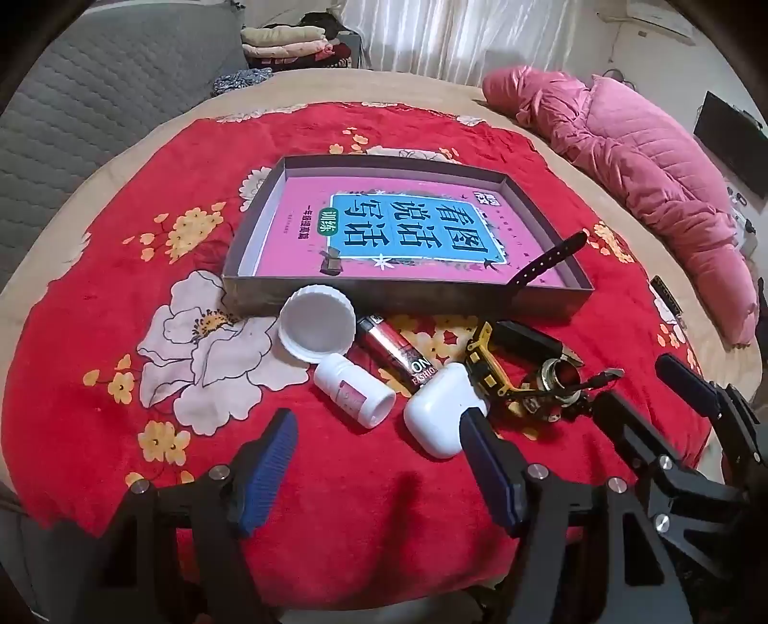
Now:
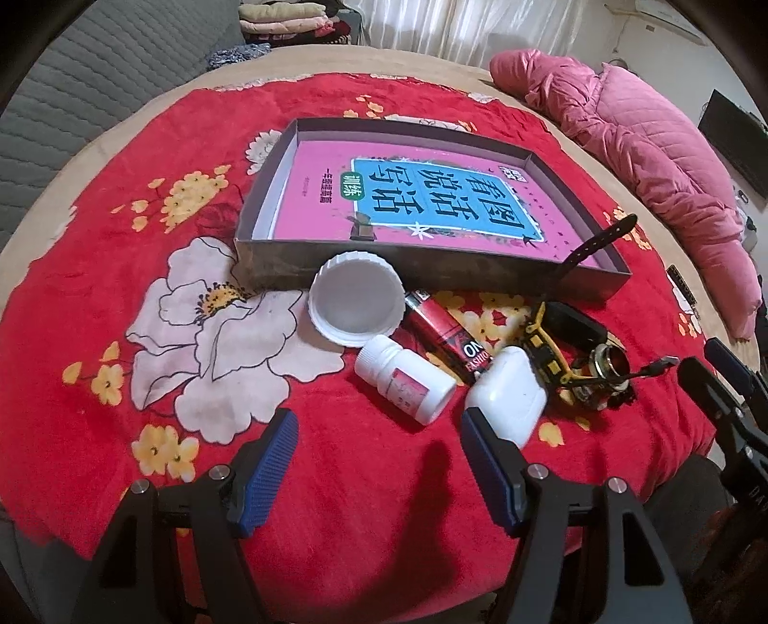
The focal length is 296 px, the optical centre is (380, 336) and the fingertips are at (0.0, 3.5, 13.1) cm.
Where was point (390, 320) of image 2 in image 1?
[343, 342]
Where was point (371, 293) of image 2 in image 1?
[327, 319]
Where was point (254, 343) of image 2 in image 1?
[236, 359]
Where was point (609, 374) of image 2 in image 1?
[555, 387]
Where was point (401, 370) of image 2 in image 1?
[346, 382]
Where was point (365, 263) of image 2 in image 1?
[321, 295]
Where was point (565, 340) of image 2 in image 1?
[520, 356]
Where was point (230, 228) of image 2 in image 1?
[221, 263]
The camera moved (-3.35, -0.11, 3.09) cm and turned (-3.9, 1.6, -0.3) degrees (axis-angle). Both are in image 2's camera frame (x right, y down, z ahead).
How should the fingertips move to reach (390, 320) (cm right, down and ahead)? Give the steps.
Same point in image 1: (343, 342)
Lens distortion: small
With the camera's turn undone = (343, 342) rotated by (3.9, -1.6, 0.3) degrees = (335, 322)
Parallax in x = 335 - 390 = -55 px
Pixels from centre = 335 - 380 = -45 px
Depth = (focal length * move right - pixels from centre * move ahead) / parallax = (296 * (-3.35) - (-45) * 3.09) / (-55) = (-991.6 - (-139.05)) / (-55) = -852.55 / (-55) = 15.5 cm
Right of the camera = (x - centre x) * depth / focal length = (390 - 380) * 15.5 / 296 = 0.5 cm
Down from the camera = (y - centre y) * depth / focal length = (320 - 336) * 15.5 / 296 = -0.8 cm
From the fingertips = (right, down, depth) - fingertips = (0.5, -0.8, 15.5) - (0.0, 3.5, 13.1) = (0.5, -4.3, 2.4) cm
Would the fingertips close on that exact spot? no
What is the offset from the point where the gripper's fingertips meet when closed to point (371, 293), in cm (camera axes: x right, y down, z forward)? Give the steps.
Same point in image 1: (327, 319)
Lens distortion: small
With the camera's turn undone = (327, 319) rotated by (3.9, -1.6, 0.3) degrees = (318, 298)
Parallax in x = 318 - 371 = -53 px
Pixels from centre = 318 - 380 = -62 px
Depth = (focal length * move right - pixels from centre * move ahead) / parallax = (296 * (-3.35) - (-62) * 3.09) / (-53) = (-991.6 - (-191.58)) / (-53) = -800.02 / (-53) = 15.1 cm
Right of the camera = (x - centre x) * depth / focal length = (371 - 380) * 15.1 / 296 = -0.5 cm
Down from the camera = (y - centre y) * depth / focal length = (293 - 336) * 15.1 / 296 = -2.2 cm
From the fingertips = (right, down, depth) - fingertips = (-0.5, -2.2, 15.1) - (0.0, 3.5, 13.1) = (-0.5, -5.7, 2.0) cm
Would the fingertips close on that exact spot? no
